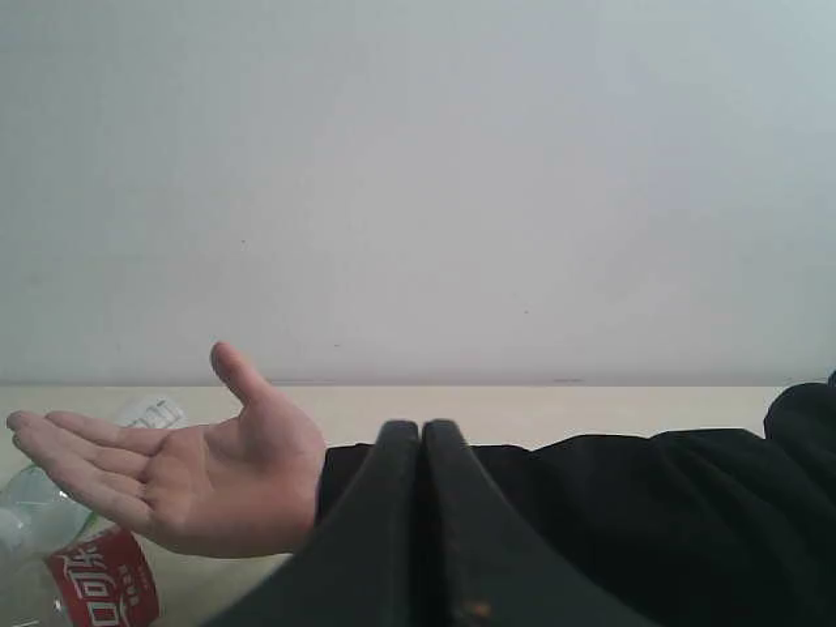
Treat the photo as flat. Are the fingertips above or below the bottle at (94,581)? Above
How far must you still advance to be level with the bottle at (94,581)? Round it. Approximately 7 in
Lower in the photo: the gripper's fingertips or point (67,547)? Point (67,547)
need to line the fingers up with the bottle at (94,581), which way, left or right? Left
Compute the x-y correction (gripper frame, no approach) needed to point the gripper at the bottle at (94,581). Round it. Left: 7 in, down: 8 in
